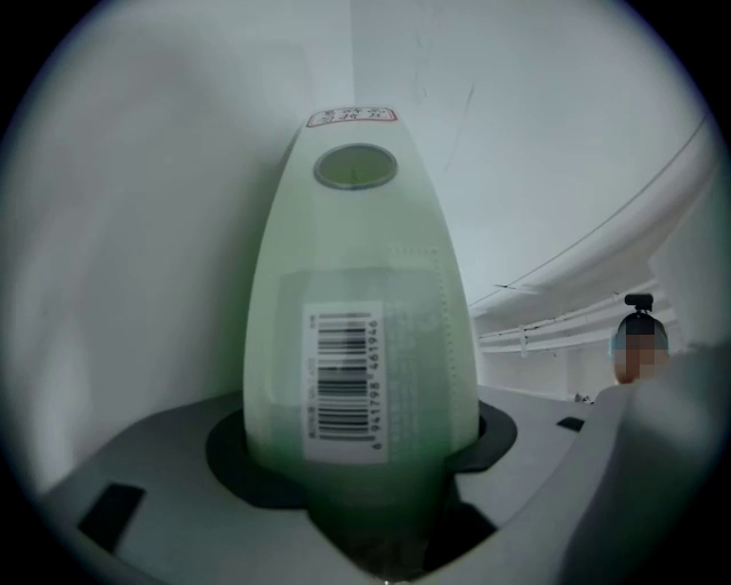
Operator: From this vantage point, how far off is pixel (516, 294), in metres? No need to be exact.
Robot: Depth: 1.48 metres.
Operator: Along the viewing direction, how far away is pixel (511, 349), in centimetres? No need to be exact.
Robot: Roughly 164 centimetres from the viewpoint.
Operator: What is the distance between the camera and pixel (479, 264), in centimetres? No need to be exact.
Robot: The depth is 108 centimetres.
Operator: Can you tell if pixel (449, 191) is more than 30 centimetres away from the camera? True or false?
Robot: true
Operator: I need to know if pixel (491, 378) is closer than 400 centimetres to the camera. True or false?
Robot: true
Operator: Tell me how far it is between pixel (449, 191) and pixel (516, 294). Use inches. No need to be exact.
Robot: Roughly 63 inches.
